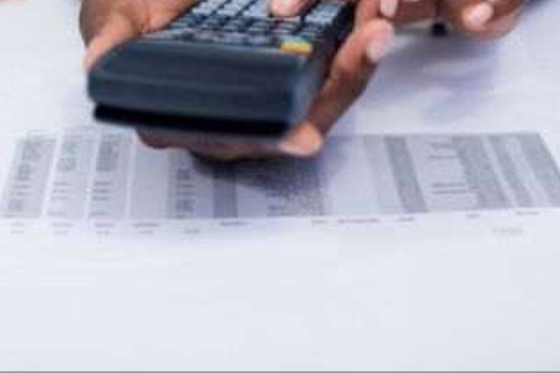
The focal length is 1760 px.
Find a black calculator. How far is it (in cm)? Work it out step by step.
Position in the image: (223, 68)
Endpoints: (91, 96), (347, 36)
Apparent span = sqrt((347 - 91)**2 + (96 - 36)**2) = 263 px
True span ~ 11.5 cm
Distance = focal length * true span / apparent span = 1760 * 11.5 / 263 = 77.0 cm
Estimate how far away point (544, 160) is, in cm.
85.7
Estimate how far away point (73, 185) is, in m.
0.839
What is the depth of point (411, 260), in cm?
79.2
